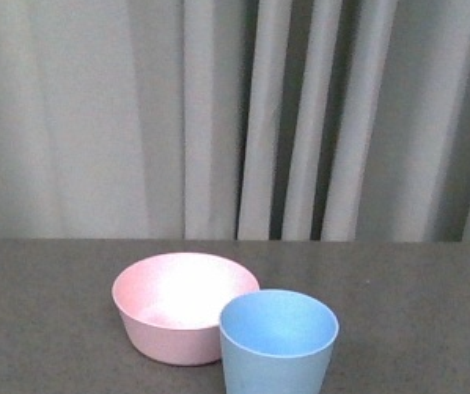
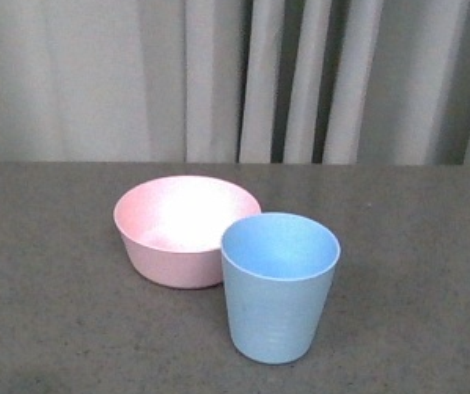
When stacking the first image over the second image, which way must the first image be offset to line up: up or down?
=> up
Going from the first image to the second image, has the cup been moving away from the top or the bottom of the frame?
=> the bottom
